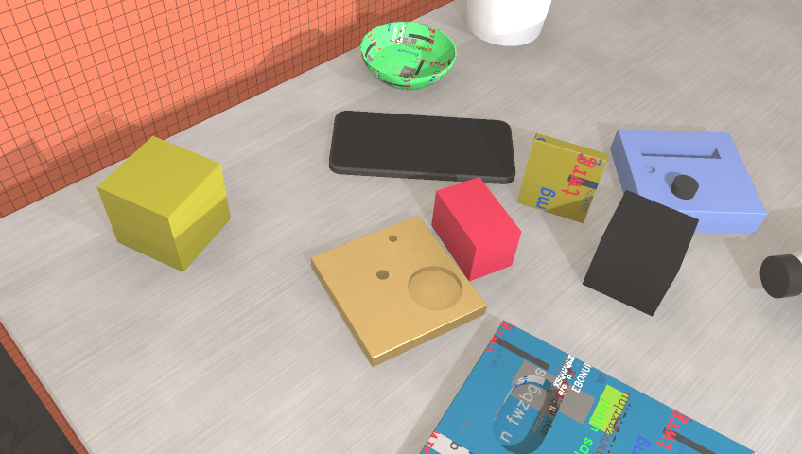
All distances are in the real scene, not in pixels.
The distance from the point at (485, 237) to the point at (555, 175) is 85 mm.
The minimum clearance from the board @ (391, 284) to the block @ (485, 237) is 6 mm.
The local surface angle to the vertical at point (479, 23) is 6 deg.
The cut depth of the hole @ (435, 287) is 5 mm.
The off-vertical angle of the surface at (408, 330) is 90 deg.
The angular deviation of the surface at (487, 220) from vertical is 90 deg.
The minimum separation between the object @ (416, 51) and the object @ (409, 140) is 32 mm.
